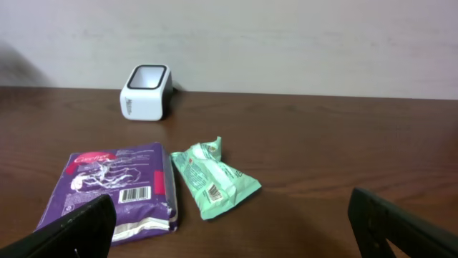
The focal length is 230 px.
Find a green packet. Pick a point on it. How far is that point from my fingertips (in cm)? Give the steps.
Where the fingertips would meet: pixel (226, 213), depth ≈ 9.5 cm
Green packet: pixel (220, 185), depth ≈ 28.5 cm
Forward = object depth - fingertip depth = 28.5 - 9.5 = 19.0 cm
Right of the fingertips ≈ -0.8 cm
Down from the fingertips ≈ 3.6 cm
Total distance = √(forward² + right² + down²) = √(19.0² + (-0.8)² + 3.6²) = 19.4 cm
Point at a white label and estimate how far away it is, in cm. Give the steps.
Location: (139, 193)
Edge pixels: (119, 196), (150, 192)
Size in pixels = √((150 - 119)² + (196 - 192)²) = 31 px
Physical size ≈ 3.2 cm
Distance from the camera = focal length · physical size / size in pixels = 230 · 3.2 / 31 = 23.7 cm
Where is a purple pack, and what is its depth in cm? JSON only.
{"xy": [127, 173], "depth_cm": 26.7}
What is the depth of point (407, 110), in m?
0.52
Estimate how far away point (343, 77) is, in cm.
56.3
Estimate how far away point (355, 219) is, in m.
0.09
